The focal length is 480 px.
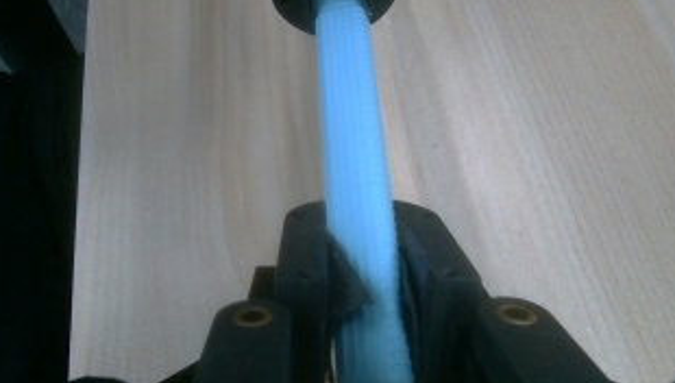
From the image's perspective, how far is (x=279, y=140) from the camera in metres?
0.153

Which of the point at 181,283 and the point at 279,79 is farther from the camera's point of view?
the point at 279,79

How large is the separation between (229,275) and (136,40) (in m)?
0.099

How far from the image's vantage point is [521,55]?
155mm

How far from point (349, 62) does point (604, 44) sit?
10.3cm

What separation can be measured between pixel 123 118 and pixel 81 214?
0.036 metres

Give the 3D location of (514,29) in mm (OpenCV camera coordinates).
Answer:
(58, -53, 159)

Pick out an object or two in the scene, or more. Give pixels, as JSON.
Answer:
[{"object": "blue strip", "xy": [356, 153]}]

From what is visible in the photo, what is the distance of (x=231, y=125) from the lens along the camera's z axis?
0.515ft

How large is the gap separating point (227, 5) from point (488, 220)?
12.1 cm

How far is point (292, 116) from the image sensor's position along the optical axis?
0.156 metres

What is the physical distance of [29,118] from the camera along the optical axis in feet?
0.816

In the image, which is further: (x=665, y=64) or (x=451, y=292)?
(x=665, y=64)

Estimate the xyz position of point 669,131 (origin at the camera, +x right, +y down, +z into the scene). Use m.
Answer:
(0.095, -0.017, 0.141)

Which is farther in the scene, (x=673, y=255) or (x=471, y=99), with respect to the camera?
(x=471, y=99)

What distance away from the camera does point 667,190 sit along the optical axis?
0.135 metres

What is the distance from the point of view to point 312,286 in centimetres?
7.0

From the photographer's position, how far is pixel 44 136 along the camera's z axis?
24.3cm
